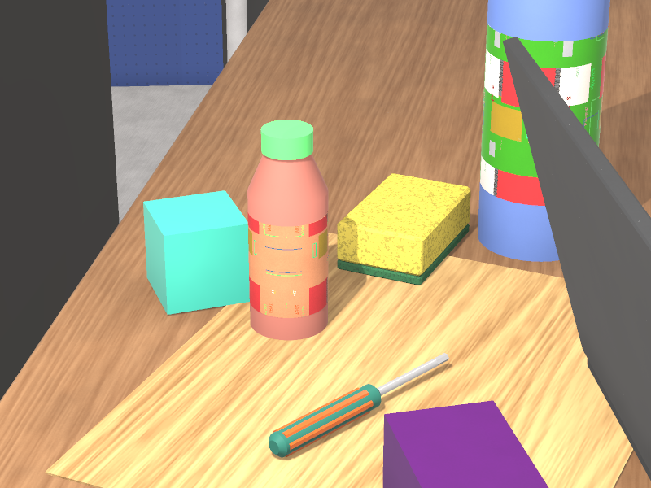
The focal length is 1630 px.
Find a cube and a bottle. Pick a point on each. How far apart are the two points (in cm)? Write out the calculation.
Cube: at (197, 251), depth ≈ 98.3 cm
Bottle: at (288, 235), depth ≈ 93.5 cm
Difference across the image ≈ 5.7 cm
Depth difference = 98.3 - 93.5 = 4.8 cm
Total distance = √(difference across the image² + depth difference²) = √(5.7² + 4.8²) = 7.5 cm
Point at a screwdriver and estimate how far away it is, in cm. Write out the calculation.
Position in the image: (338, 413)
Opposite edges: (352, 390), (365, 414)
Span in the image = √((365 - 352)² + (414 - 390)²) = 27 px
Actual span ≈ 1.4 cm
Distance = focal length · actual span / span in the image = 1630 · 1.4 / 27 = 84.5 cm
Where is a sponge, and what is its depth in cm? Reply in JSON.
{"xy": [404, 228], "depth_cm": 102.7}
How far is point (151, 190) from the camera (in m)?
1.166
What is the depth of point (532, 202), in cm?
104.6
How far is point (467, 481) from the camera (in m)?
0.737
